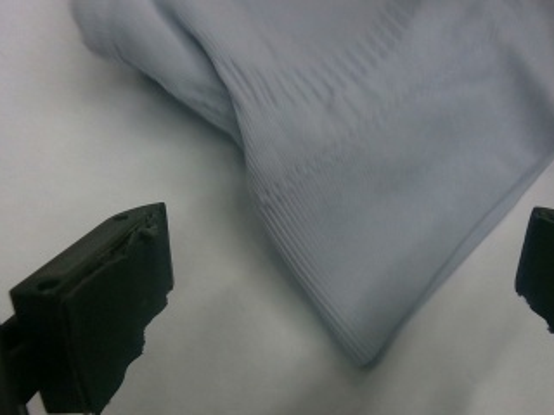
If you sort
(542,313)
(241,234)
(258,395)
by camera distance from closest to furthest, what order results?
(542,313), (258,395), (241,234)

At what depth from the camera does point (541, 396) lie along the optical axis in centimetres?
11.4

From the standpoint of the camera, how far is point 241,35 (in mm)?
130

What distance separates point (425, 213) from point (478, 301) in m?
0.04

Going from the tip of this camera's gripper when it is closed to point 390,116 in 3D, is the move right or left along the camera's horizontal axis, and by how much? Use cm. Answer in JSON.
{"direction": "right", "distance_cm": 2.1}

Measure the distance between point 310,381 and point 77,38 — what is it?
0.17 m

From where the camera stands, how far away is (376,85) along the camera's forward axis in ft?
0.44

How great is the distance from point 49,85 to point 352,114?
0.12 metres

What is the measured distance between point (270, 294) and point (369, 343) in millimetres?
35

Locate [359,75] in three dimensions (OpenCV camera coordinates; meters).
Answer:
(0.030, -0.048, 0.135)

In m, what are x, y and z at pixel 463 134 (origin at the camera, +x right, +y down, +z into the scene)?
(0.072, -0.029, 0.140)

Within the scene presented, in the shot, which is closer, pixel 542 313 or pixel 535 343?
pixel 542 313

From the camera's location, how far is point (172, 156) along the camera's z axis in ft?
0.48

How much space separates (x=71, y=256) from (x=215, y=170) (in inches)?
3.09

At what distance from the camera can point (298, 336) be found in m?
0.12

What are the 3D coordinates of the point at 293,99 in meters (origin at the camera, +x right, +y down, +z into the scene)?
(0.006, -0.036, 0.124)

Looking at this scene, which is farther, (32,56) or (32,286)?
(32,56)

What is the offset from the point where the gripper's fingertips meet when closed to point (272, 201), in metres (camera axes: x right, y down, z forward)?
(-0.021, -0.009, 0.002)

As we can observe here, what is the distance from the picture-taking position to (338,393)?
11.1cm

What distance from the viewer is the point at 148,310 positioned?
0.08 m

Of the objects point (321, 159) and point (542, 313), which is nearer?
point (542, 313)

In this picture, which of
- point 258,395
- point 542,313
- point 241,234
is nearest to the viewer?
point 542,313

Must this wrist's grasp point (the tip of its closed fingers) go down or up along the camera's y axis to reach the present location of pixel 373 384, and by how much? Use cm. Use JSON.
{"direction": "down", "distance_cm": 4.7}

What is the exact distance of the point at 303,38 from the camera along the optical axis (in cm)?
14.0

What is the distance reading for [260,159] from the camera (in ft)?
0.38

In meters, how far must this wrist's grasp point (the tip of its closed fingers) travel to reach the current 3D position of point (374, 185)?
0.02

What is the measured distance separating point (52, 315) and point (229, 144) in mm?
101
